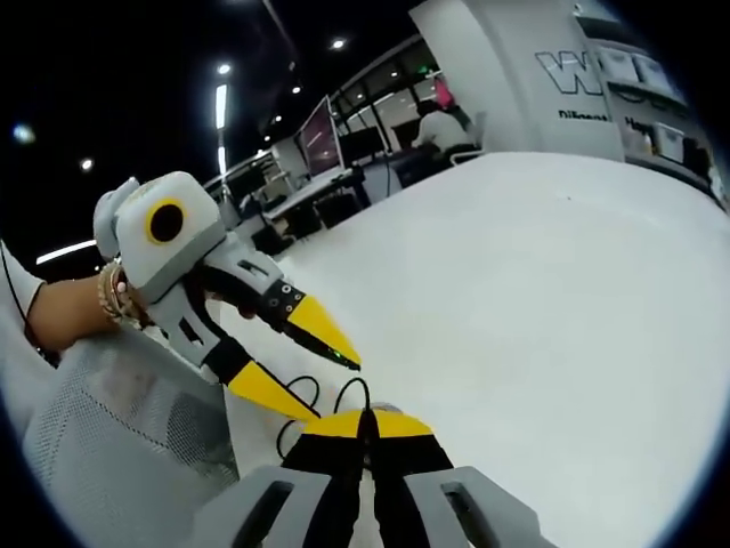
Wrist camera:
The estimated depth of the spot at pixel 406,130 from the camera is 2806 mm.
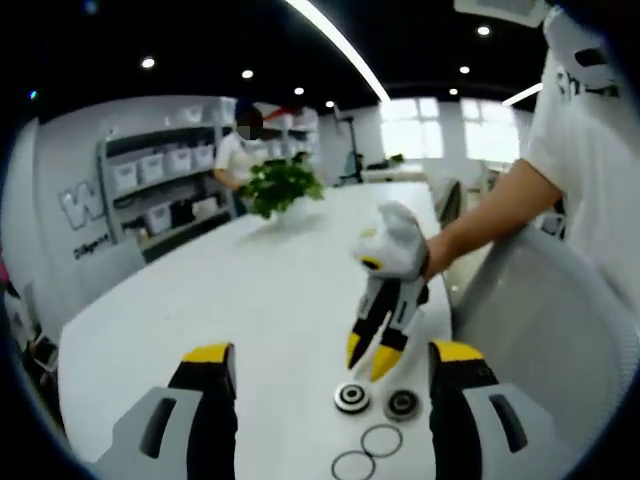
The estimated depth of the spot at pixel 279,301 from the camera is 436 mm.
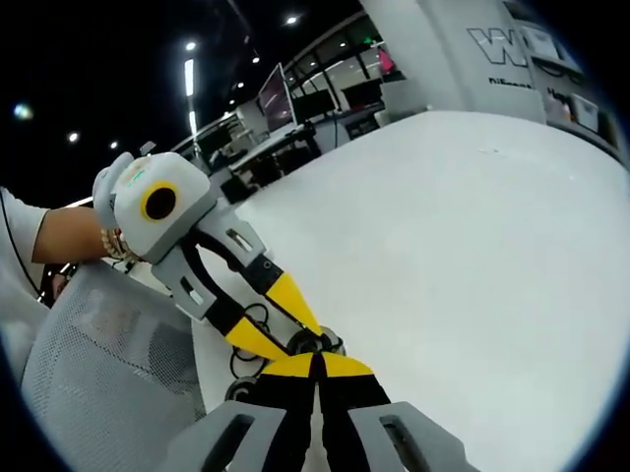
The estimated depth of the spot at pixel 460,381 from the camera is 87 mm.
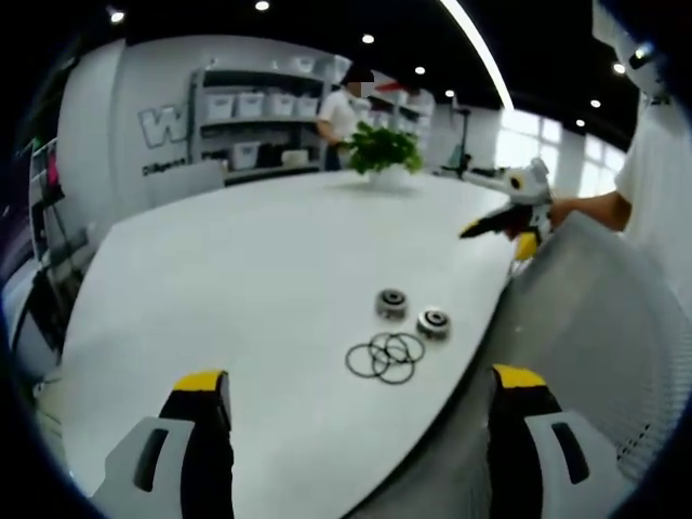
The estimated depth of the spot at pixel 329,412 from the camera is 170 mm.
